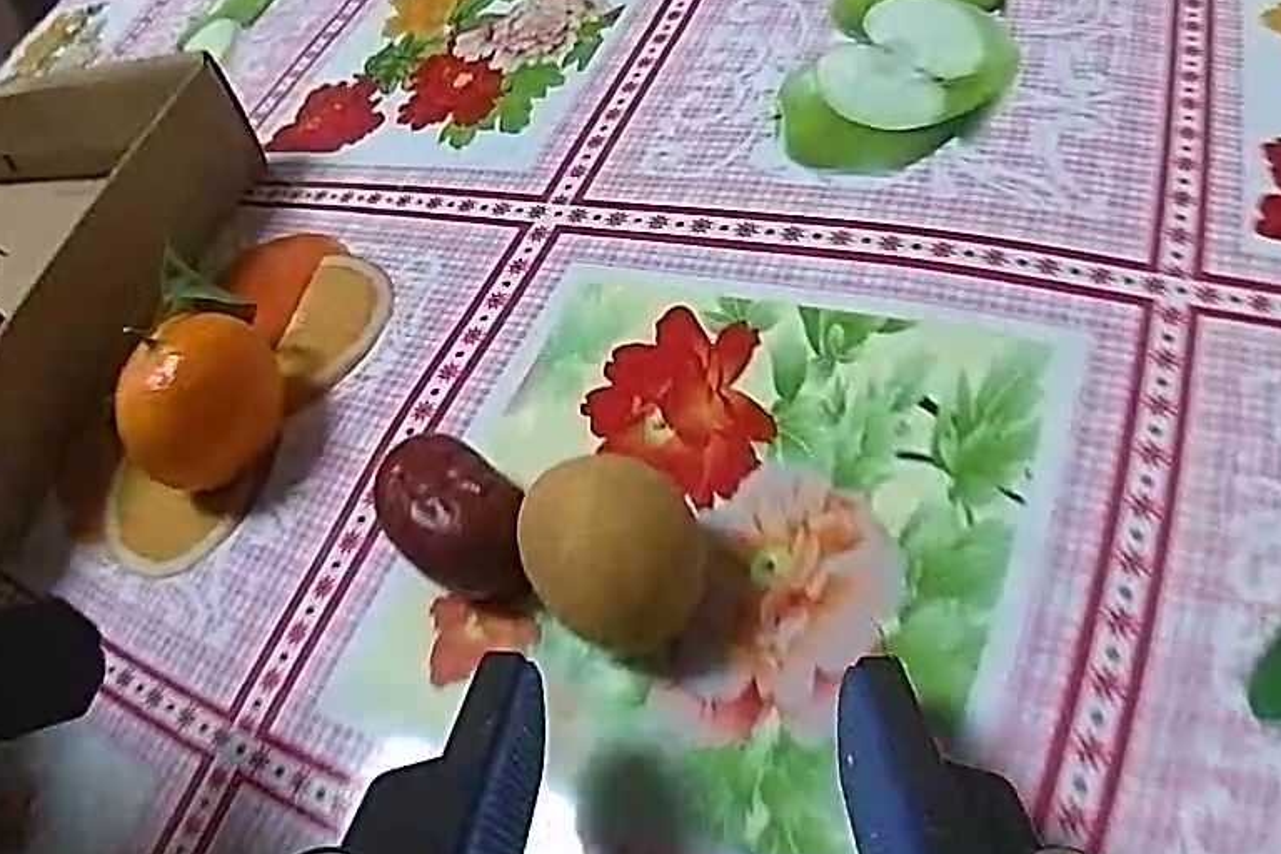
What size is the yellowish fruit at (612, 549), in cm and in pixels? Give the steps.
Real size ≈ 2.8 cm
Edge pixels: (546, 472), (680, 629)
Size in pixels = sqrt((680 - 546)^2 + (629 - 472)^2) = 206 px
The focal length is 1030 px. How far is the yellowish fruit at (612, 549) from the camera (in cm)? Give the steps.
Depth = focal length * real size / size in pixels = 1030 * 2.8 / 206 = 14.0 cm
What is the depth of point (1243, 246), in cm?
15.7
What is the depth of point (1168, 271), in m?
0.159
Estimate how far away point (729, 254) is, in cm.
18.7
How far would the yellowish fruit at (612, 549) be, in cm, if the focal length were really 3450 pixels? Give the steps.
Depth = focal length * real size / size in pixels = 3450 * 2.8 / 206 = 46.9 cm
